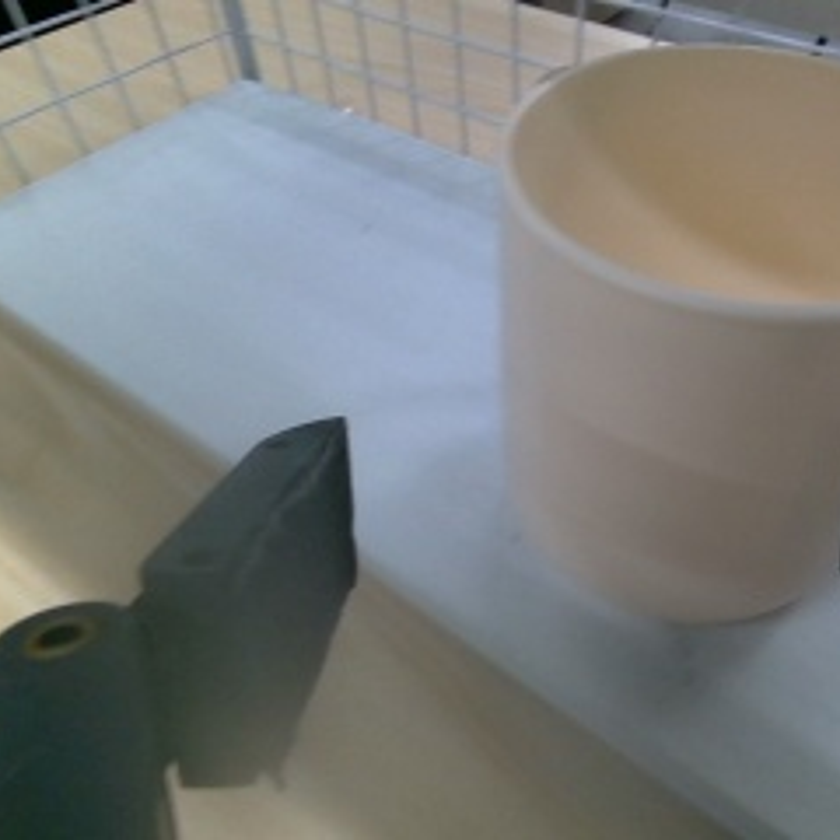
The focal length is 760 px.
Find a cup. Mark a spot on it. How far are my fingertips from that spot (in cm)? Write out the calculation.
Where the fingertips would meet: at (593, 477), depth ~ 11.2 cm
Cup: at (687, 313), depth ~ 10.9 cm
Ahead = object depth - fingertip depth = 10.9 - 11.2 = -0.3 cm
Right of the fingertips ~ 1.3 cm
Down from the fingertips ~ -2.4 cm
Straight-line distance = sqrt(ahead**2 + right**2 + down**2) = sqrt((-0.3)**2 + 1.3**2 + (-2.4)**2) = 2.7 cm
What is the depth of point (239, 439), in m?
0.203
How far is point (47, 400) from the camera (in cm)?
23.0
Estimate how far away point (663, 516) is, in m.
0.144
